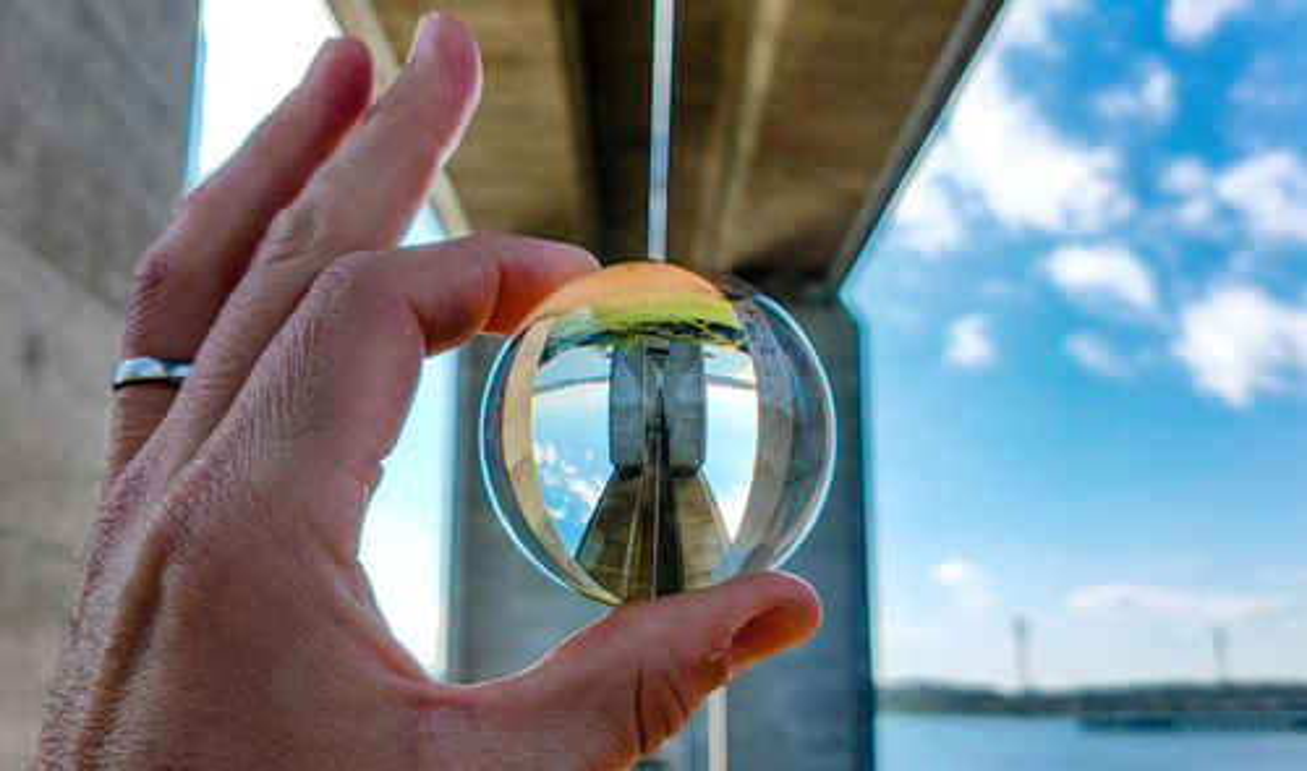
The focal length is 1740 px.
The width across the lens ball works out to 0.065 metres.
The depth of the silver ring at <150, 369> is 0.364 metres.
